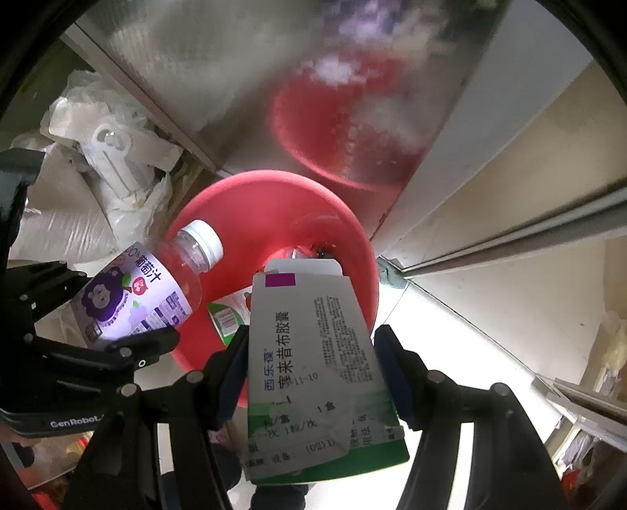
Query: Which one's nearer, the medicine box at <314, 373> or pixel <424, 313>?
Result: medicine box at <314, 373>
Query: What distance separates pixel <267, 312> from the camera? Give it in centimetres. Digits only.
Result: 12.3
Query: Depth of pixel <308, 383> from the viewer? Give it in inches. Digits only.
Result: 3.6
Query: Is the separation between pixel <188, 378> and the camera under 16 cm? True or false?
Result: True.
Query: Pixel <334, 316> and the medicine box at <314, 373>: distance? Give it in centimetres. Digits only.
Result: 3.7
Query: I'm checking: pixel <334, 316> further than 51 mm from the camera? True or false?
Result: True.
